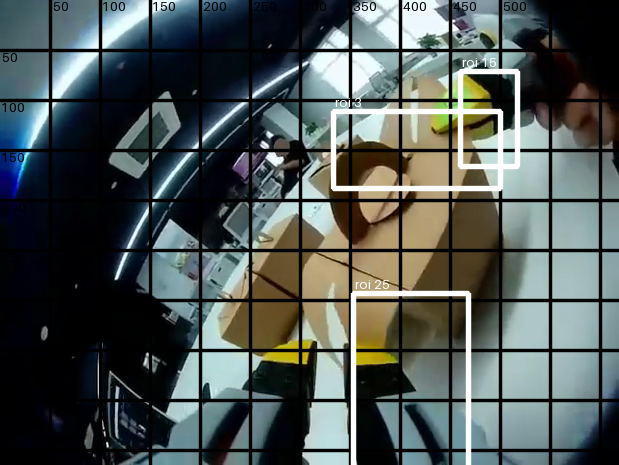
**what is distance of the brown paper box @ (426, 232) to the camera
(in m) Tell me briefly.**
I'd say 0.08 m.

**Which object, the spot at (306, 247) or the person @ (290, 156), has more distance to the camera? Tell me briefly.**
The person @ (290, 156) is farther.

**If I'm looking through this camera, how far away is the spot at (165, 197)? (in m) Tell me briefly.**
Somewhere near 3.53 m.

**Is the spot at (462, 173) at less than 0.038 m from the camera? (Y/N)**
N

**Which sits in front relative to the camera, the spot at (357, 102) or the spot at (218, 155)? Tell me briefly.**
Pretty sure it's the spot at (357, 102).

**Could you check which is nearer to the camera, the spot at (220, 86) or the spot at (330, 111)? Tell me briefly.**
I'd say the spot at (220, 86).

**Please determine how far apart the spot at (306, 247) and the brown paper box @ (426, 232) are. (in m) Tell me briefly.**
Straight line: 0.22 m.

